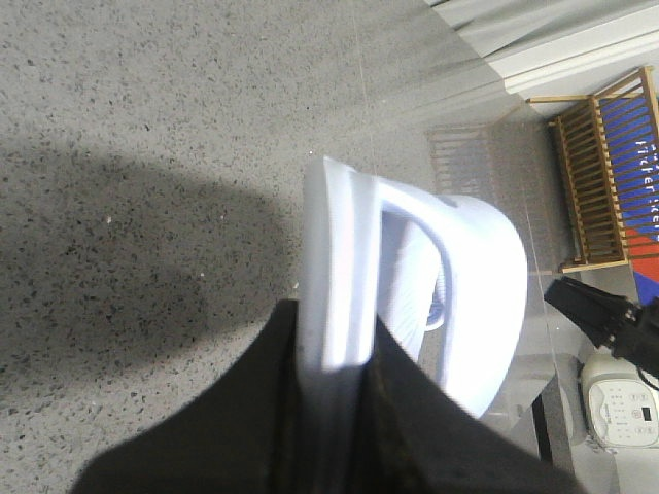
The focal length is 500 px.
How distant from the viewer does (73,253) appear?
23.6 cm

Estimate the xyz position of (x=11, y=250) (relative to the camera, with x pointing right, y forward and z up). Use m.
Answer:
(-0.134, 0.214, -0.011)

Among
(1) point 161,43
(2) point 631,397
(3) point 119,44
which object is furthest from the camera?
(2) point 631,397

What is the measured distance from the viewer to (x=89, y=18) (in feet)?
0.880

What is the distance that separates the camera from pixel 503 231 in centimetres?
18.3

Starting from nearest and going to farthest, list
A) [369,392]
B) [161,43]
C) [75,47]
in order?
[369,392]
[75,47]
[161,43]

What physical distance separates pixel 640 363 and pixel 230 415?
0.556 m

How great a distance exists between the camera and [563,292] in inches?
20.66

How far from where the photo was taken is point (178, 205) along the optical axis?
0.295 metres

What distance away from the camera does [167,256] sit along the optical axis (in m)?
0.281

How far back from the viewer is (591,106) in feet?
4.960

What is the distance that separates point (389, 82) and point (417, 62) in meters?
0.126

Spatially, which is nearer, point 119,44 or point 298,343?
point 298,343

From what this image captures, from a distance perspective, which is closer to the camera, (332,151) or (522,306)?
(522,306)

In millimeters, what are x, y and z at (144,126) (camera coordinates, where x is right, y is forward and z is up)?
(-104, 285, 55)

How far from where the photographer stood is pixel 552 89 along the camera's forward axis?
136.4 centimetres

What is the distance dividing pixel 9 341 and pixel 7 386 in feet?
0.058

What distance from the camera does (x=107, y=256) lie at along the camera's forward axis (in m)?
0.251

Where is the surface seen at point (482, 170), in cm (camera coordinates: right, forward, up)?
(26.5, 88.1, 9.4)

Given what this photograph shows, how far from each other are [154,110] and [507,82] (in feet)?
3.563

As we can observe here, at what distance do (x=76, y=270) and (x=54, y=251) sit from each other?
1.3cm

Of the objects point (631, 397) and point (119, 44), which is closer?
point (119, 44)

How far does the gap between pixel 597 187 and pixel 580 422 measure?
683mm
